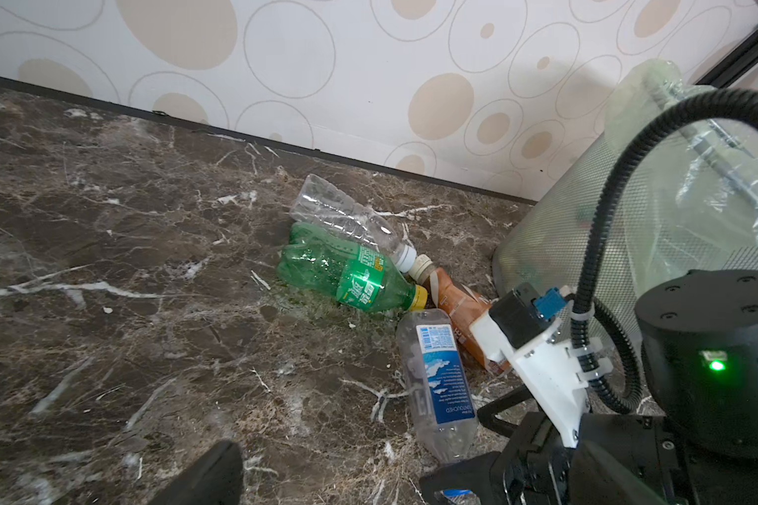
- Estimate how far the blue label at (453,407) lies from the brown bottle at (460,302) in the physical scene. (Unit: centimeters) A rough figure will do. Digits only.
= 12
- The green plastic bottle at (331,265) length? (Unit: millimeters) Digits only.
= 158
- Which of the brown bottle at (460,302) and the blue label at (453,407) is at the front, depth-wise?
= blue label
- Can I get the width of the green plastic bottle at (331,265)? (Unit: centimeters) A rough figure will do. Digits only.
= 6
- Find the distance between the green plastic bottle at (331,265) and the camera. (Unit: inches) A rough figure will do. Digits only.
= 13
